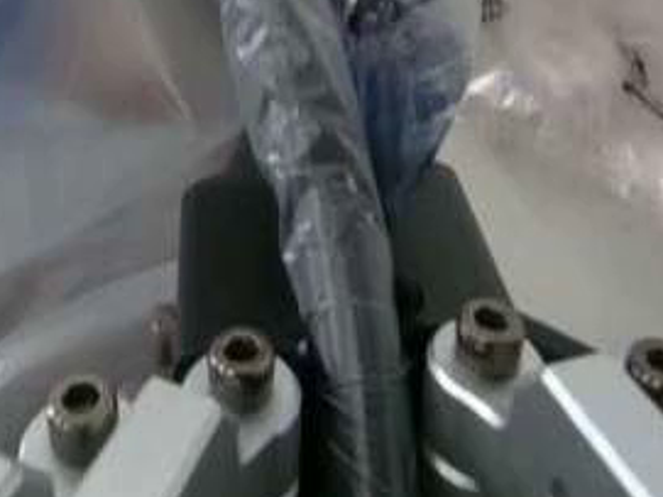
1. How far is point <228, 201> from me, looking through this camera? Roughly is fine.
Close to 5 inches.
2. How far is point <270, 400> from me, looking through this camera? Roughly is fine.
Close to 4 inches.
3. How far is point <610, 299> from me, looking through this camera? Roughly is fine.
Close to 19 inches.
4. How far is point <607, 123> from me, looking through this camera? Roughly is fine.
Close to 14 inches.
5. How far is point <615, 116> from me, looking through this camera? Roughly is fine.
Close to 14 inches.
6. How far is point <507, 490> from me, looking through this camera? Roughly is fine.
Close to 4 inches.
